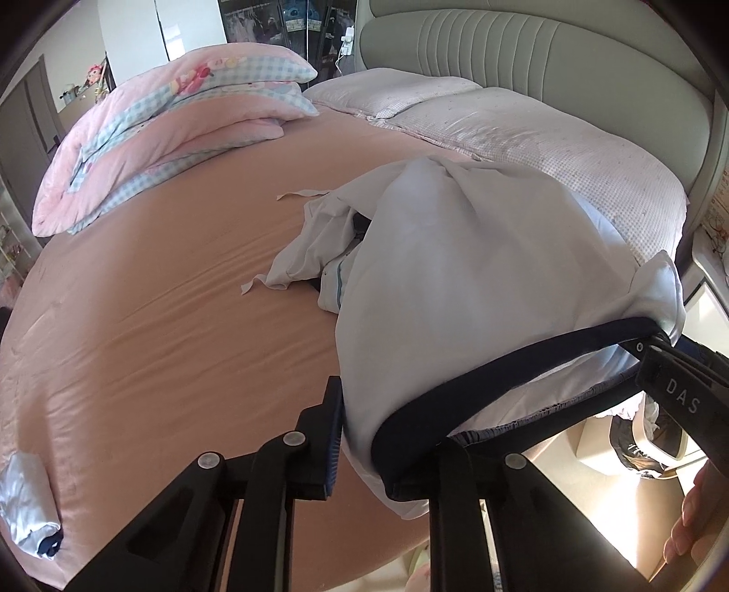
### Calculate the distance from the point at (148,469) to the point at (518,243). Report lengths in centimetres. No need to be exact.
The point at (518,243) lies at a distance from the point at (148,469) of about 33 cm.

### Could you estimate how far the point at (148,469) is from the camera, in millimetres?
From where the picture was taken, the point at (148,469) is about 172 mm away.

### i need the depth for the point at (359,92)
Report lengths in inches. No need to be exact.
From the lens, the point at (359,92) is about 27 in away.

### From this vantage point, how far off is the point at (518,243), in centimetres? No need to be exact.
The point at (518,243) sits 12 cm from the camera.

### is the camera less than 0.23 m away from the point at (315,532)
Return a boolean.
true

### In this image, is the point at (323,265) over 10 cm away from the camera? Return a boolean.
true

